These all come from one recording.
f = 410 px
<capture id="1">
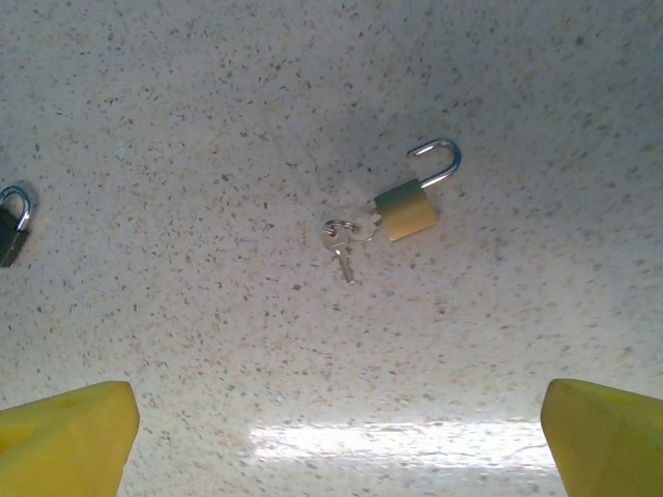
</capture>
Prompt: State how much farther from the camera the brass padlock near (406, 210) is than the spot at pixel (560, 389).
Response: ~11 cm

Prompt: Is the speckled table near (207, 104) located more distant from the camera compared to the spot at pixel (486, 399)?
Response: yep

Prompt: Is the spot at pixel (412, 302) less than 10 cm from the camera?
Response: nope

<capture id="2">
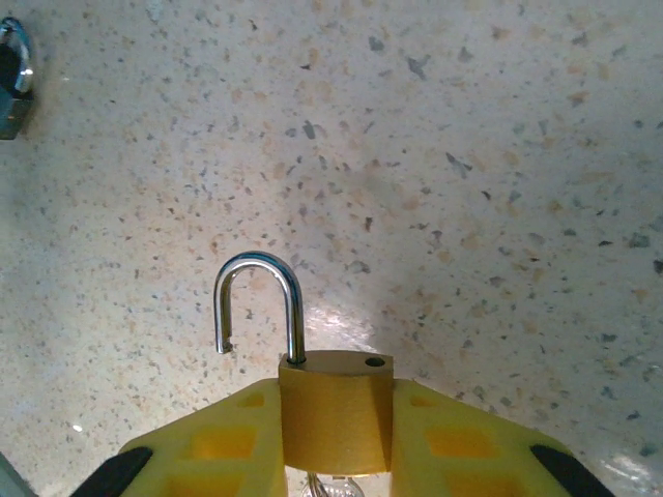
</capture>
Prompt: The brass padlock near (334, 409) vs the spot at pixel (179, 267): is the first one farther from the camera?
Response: nope

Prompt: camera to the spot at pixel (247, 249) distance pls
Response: ~13 cm

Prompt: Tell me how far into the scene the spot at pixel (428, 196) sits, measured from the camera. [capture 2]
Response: ~9 cm

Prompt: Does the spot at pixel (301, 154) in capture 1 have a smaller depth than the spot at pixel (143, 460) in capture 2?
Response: nope

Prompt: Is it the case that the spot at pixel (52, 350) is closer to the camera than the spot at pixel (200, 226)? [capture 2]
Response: nope

